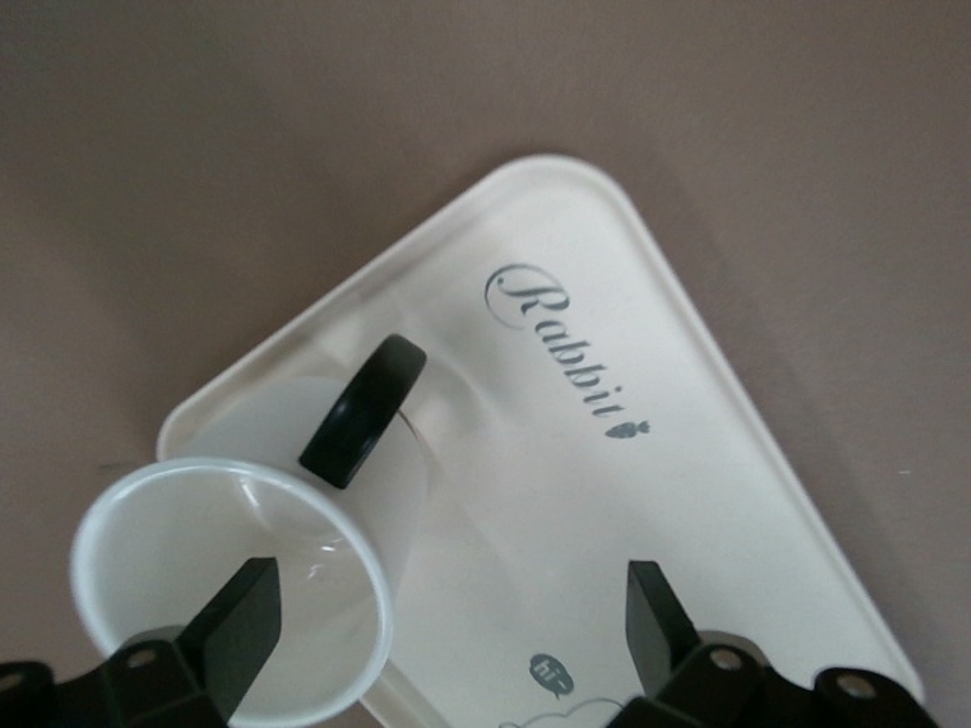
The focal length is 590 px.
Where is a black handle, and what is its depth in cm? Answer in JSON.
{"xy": [358, 417], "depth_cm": 16.4}
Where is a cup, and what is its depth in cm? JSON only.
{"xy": [173, 530], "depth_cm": 19.9}
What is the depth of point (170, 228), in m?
0.226
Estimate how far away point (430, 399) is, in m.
0.238
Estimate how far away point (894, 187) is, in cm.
20.5
